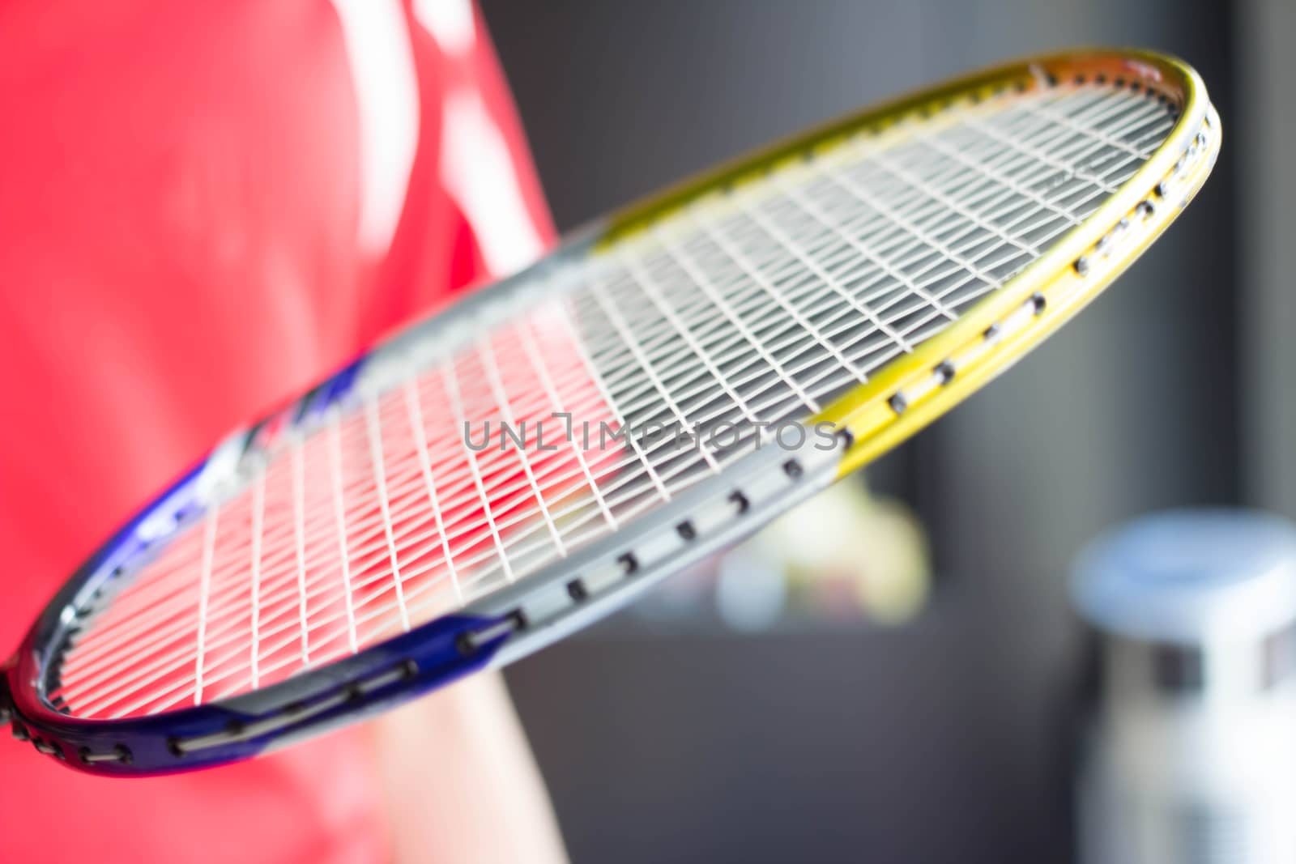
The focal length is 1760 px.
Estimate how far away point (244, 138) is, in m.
0.398
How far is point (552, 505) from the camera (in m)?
0.330
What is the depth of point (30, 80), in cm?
36.9
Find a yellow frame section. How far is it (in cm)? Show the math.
Location: (1023, 287)
Opposite edges: (598, 246), (1215, 122)
Span in the image = √((1215 - 598)² + (246 - 122)²) = 629 px
True span ≈ 11.0 cm
Depth = focal length · true span / span in the image = 1760 · 11.0 / 629 = 30.8 cm
